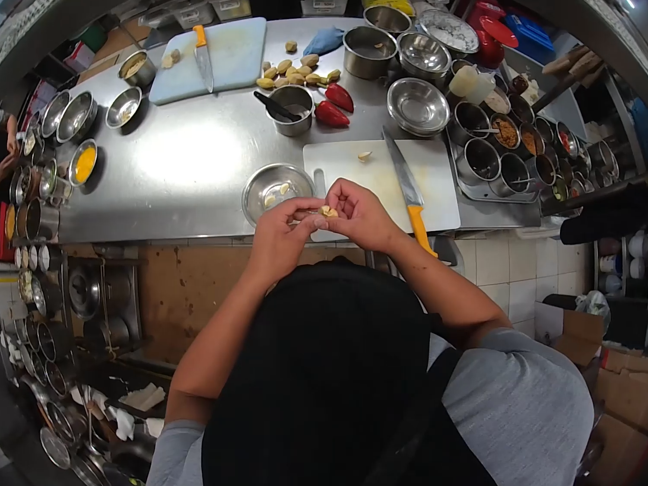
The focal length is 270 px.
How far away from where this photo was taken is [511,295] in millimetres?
1510

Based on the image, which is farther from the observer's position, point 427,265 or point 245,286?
point 427,265

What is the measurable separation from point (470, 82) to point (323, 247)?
1095mm

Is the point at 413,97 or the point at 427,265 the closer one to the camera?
the point at 427,265

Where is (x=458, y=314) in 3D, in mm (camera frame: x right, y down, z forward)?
(214, 114, 376)

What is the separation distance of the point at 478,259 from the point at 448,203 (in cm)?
111.7

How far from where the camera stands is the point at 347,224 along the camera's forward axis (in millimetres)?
399

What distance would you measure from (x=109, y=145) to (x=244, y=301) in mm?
822

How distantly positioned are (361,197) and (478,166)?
479 millimetres

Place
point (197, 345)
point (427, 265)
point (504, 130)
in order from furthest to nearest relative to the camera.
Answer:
1. point (504, 130)
2. point (427, 265)
3. point (197, 345)

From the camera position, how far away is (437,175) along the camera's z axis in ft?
2.160

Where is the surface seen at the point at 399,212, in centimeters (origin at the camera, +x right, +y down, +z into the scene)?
(19.3, -7.7, 65.9)

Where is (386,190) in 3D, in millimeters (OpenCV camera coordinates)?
(160, -132, 657)

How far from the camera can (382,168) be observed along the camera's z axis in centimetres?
65.7

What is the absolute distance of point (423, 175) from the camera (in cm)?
65.6

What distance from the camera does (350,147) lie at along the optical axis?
2.136 ft

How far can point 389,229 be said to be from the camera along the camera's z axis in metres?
0.415

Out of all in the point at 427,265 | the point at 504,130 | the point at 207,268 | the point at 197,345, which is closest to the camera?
the point at 197,345

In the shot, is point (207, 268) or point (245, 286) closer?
point (245, 286)

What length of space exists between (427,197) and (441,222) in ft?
0.255

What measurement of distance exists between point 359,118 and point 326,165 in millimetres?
182

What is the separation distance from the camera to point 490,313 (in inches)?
14.50

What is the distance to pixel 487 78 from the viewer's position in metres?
0.513
